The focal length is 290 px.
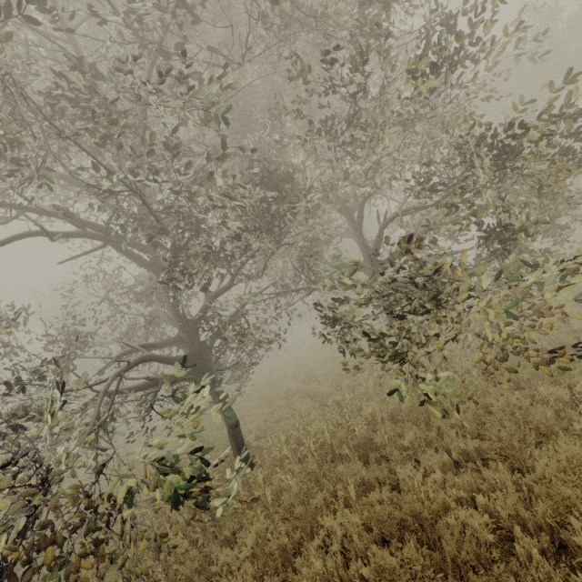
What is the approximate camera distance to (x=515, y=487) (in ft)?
11.9

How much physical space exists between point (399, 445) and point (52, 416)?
19.6 ft

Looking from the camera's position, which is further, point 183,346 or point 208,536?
point 183,346

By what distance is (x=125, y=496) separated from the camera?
3.45m

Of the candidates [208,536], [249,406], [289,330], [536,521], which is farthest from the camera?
[289,330]

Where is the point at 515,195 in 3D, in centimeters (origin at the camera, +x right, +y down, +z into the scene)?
(370, -157, 480)

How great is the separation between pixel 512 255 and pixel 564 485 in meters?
3.00

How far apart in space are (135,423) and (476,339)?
111 ft

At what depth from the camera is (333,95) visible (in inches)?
447

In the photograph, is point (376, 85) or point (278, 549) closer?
point (278, 549)

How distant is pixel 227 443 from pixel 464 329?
9.06 metres

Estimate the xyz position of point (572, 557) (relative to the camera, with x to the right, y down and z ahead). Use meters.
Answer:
(2.91, 2.76, 3.00)

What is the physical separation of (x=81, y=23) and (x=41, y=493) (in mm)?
9090

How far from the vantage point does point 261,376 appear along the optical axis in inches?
898

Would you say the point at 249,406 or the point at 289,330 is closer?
the point at 249,406

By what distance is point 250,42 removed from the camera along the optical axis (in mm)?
8805

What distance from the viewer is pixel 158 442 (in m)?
3.21

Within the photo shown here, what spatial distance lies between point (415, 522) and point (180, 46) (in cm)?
825

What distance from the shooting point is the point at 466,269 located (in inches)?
131

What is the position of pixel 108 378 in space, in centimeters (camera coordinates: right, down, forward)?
(-360, 173, 574)

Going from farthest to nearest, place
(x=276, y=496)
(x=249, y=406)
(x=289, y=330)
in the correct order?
(x=289, y=330)
(x=249, y=406)
(x=276, y=496)

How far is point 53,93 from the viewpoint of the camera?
5832 millimetres

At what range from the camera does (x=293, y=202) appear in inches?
267
